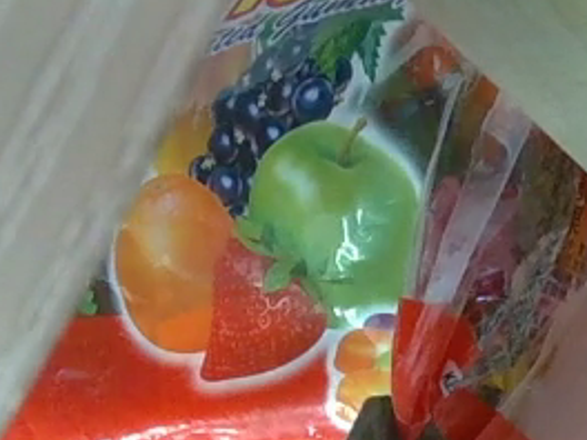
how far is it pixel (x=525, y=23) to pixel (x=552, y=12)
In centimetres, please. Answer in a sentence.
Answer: Going straight from pixel (x=525, y=23) to pixel (x=552, y=12) covers 0.3 centimetres.
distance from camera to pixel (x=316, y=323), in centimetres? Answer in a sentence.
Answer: From the viewpoint of this photo, pixel (x=316, y=323) is 15.6 centimetres away.
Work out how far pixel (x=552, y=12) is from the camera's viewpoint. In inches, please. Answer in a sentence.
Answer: The camera sees pixel (x=552, y=12) at a depth of 3.1 inches.
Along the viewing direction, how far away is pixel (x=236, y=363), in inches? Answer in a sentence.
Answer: Pixel (x=236, y=363) sits 6.5 inches from the camera.
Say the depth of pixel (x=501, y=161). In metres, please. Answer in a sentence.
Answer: Pixel (x=501, y=161) is at a depth of 0.138 metres.
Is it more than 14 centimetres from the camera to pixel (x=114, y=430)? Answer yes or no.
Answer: yes
